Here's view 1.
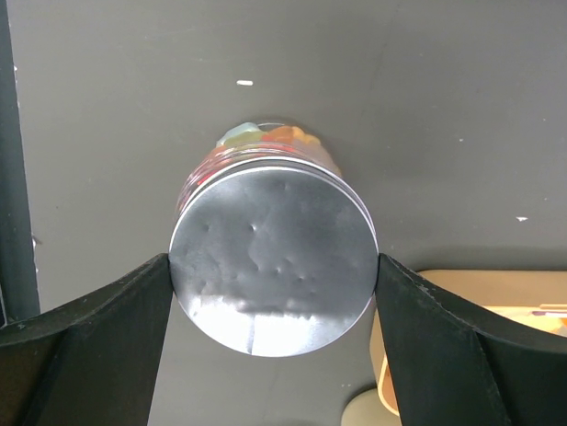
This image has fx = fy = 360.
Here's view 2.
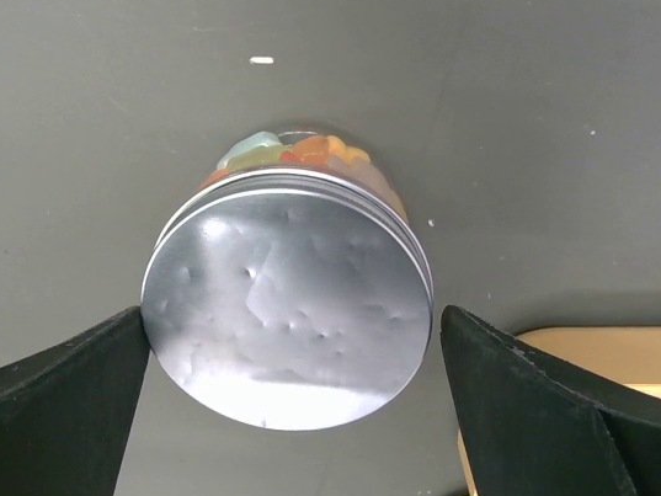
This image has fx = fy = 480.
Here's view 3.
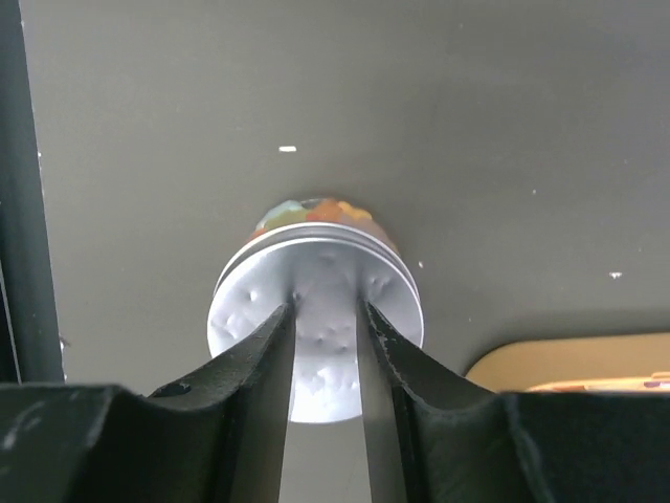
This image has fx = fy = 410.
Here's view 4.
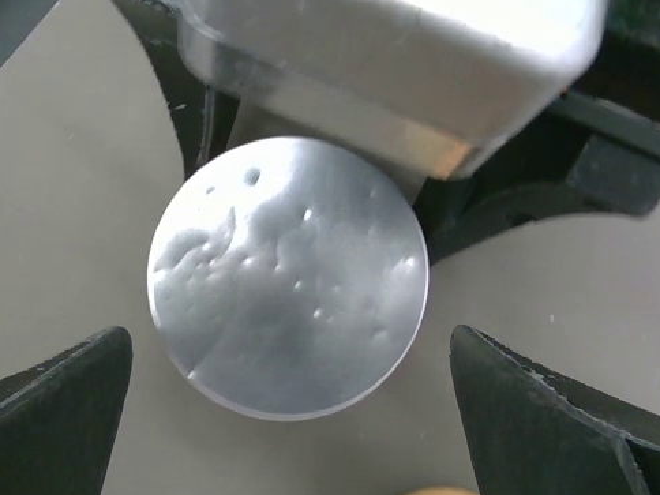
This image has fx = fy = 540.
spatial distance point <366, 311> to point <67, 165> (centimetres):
13.7
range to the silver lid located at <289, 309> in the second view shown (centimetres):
13.3
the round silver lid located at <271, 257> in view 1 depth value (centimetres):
13.6
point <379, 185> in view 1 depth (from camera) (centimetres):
21.2
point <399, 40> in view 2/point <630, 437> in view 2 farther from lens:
point <399, 40> in view 2
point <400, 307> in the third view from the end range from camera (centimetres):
13.4
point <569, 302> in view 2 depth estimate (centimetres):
21.3
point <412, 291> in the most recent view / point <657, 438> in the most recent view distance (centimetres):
8.2
